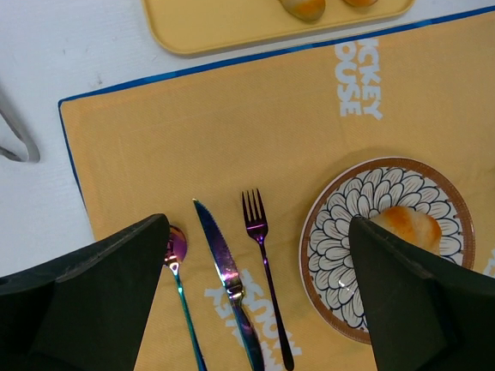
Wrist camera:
What's the sideways correction so the jaws line up with the tray seen at (201, 12) in m?
left 0.070
Would the tray seen at (201, 12) remain out ahead of the end effector after it moves 0.1 meters forward? Return a boolean.
True
Say how far the tool tip is from the knife seen at (226, 265). (Unit: m)
0.229
Tell me the sideways distance I'd have to cover to line up with the plate seen at (376, 185). (Unit: m)
right 0.124
Is the fork seen at (254, 217) right of the gripper or left of it?
left
How far to the left or right of where the gripper is pointing is the bread seen at (416, 228) in m?
right 0.159
Looking down the gripper's axis, how far ahead of the tips is the fork seen at (254, 217) in m?
0.123
